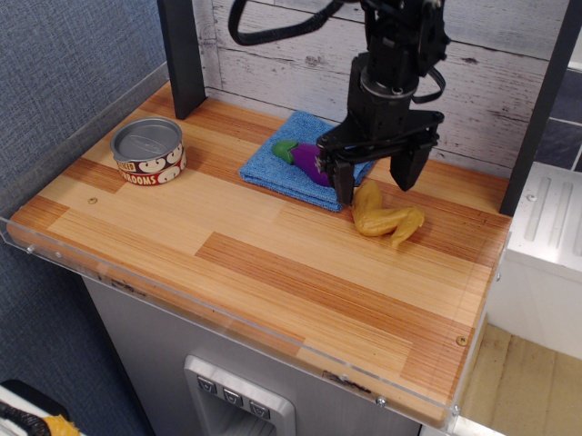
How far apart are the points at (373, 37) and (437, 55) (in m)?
0.047
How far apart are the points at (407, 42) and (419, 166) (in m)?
0.120
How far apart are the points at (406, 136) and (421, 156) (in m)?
0.020
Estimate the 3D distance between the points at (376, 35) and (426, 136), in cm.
10.6
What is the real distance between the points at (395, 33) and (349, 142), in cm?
8.4
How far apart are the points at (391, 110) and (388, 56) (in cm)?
4.3
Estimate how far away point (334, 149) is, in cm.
41.6
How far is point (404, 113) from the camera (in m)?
0.396
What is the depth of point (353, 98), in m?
0.419
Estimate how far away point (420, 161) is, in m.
0.437
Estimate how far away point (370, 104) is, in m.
0.390
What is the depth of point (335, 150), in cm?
41.5
